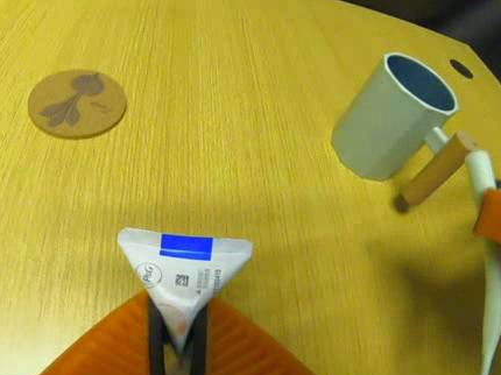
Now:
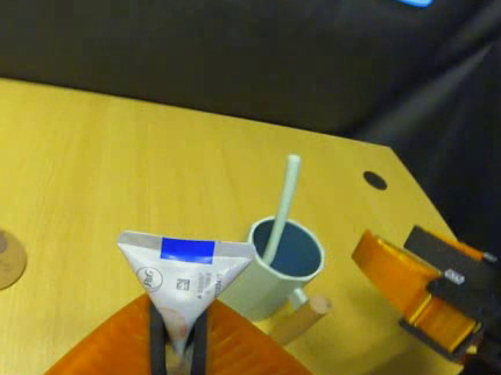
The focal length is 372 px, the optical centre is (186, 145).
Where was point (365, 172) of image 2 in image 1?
[451, 60]
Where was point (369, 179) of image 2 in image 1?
[456, 67]
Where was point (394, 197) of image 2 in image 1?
[480, 86]
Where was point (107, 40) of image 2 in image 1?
out of view
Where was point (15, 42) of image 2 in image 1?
out of view
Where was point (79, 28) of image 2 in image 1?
out of view
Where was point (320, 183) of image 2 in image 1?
hidden
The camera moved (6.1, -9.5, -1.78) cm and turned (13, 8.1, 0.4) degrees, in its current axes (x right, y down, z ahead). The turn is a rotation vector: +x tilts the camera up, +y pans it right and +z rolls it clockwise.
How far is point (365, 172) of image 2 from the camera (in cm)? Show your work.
Match in image 1: (451, 60)
Lens distortion: too large to triangulate
Depth by eye: about 64.9 cm
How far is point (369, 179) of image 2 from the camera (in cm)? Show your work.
Match in image 1: (456, 67)
Lens distortion: too large to triangulate
Depth by eye: about 63.6 cm
